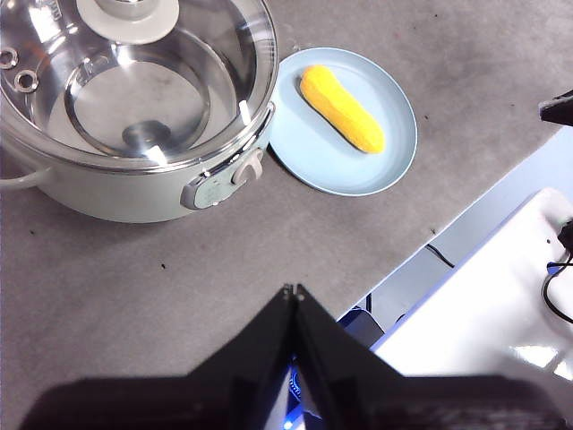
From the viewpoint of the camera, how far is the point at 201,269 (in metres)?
0.419

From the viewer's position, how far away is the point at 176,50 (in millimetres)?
428

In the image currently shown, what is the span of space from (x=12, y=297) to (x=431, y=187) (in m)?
0.468

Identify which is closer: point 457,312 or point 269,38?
point 269,38

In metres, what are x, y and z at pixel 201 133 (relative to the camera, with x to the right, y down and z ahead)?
(-0.097, -0.088, 0.433)

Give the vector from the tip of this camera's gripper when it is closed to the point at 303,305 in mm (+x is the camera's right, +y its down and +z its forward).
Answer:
(3, -2, -20)

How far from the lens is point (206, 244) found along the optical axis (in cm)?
42.8

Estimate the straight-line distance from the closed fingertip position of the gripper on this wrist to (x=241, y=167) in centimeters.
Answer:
24.1

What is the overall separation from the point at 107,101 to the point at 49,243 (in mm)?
151

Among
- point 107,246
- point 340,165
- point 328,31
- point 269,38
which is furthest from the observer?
point 328,31

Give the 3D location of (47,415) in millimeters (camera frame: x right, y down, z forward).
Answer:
(-31, 25, 52)

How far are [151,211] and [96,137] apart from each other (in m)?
0.112

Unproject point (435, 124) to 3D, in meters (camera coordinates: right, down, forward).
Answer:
(0.193, -0.124, 0.552)

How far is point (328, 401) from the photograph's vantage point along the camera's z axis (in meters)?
0.074

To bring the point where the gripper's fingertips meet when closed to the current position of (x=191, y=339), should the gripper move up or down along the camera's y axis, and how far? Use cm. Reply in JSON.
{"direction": "down", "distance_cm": 9.4}

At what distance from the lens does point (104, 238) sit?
40.6 cm

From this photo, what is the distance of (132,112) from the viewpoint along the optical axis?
419 millimetres

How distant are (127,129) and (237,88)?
119mm

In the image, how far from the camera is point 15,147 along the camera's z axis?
29.3 cm

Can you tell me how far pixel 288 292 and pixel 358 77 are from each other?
1.535ft

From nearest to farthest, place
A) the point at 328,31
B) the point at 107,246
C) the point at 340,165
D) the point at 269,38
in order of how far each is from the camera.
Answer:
the point at 269,38 → the point at 107,246 → the point at 340,165 → the point at 328,31

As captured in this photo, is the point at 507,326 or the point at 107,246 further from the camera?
the point at 507,326

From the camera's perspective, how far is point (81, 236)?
402mm

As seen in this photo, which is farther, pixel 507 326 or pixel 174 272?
pixel 507 326

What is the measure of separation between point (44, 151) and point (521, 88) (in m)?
0.626

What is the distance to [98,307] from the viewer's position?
0.386 metres

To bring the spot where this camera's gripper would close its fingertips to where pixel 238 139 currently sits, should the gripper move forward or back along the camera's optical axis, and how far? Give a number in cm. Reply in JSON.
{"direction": "forward", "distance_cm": 19.4}
